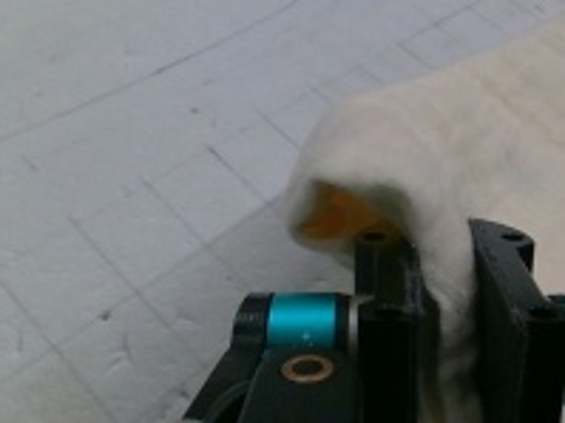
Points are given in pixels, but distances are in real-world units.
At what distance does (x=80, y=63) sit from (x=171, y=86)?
0.026 metres

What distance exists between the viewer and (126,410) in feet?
0.416

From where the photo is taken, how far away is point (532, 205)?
16.0 centimetres

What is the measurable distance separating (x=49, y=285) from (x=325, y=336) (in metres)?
0.084

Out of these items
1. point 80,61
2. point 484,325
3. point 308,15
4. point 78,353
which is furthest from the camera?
point 308,15

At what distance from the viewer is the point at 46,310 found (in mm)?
139

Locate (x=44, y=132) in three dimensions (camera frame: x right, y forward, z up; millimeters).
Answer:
(-60, 170, 20)

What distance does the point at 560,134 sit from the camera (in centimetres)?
17.7

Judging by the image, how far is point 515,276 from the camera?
0.083m

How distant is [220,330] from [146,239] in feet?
0.098

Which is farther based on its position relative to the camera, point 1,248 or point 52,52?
point 52,52

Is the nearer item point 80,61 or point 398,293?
point 398,293

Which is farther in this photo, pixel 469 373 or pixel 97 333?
pixel 97 333

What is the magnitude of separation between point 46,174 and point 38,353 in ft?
0.158

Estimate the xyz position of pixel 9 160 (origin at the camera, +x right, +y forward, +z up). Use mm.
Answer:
(-66, 163, 12)

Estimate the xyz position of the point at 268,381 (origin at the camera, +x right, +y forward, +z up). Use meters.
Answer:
(-0.001, 0.068, -0.019)

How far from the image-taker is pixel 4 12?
0.645 feet

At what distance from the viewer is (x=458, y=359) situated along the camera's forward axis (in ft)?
0.297

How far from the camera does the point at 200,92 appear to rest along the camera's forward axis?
184 millimetres

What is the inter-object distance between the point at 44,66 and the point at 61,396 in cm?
9.8

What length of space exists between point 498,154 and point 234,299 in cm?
8.4

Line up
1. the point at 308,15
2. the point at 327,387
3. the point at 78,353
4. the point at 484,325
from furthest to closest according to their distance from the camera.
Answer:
the point at 308,15
the point at 78,353
the point at 484,325
the point at 327,387

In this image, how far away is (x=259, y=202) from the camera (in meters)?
0.161
